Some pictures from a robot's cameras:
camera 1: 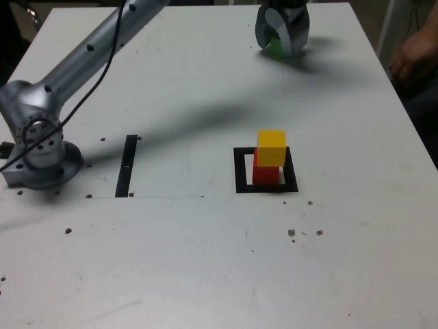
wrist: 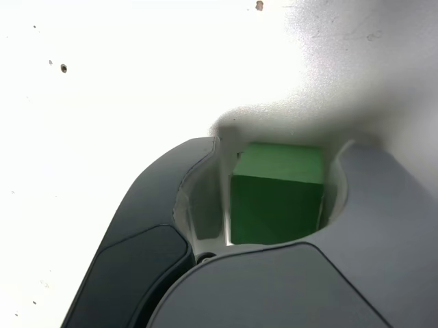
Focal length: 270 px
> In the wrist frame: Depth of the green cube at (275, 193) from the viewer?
Around 11.2 centimetres.
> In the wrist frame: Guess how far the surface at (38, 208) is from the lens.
Around 22.9 centimetres.
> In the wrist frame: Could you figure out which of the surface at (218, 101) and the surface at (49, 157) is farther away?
The surface at (49, 157).
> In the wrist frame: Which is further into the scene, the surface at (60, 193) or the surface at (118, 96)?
The surface at (60, 193).
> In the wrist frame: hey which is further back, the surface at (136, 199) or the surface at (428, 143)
The surface at (428, 143).
